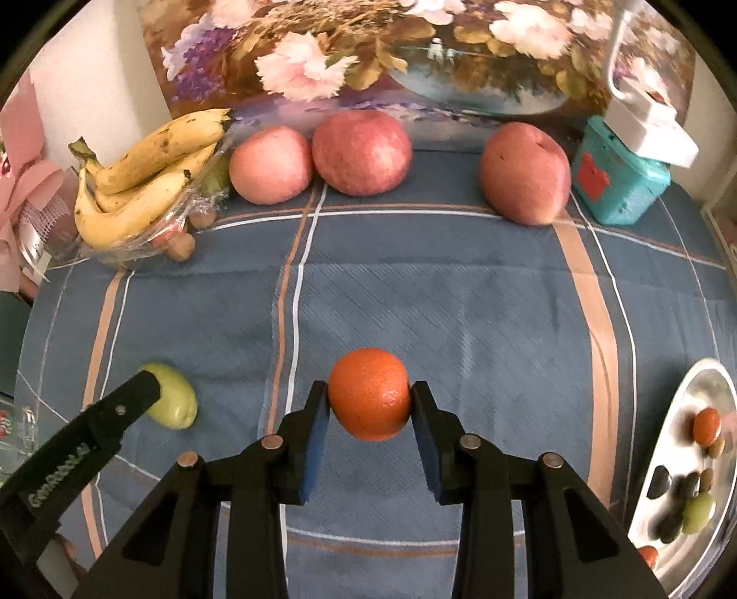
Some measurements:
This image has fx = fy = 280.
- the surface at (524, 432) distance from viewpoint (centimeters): 13.5
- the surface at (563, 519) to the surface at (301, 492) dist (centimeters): 6.7
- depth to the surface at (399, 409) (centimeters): 10.4
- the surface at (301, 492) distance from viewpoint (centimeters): 6.3
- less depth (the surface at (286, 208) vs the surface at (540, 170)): surface at (540, 170)
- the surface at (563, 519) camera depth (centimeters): 4.1
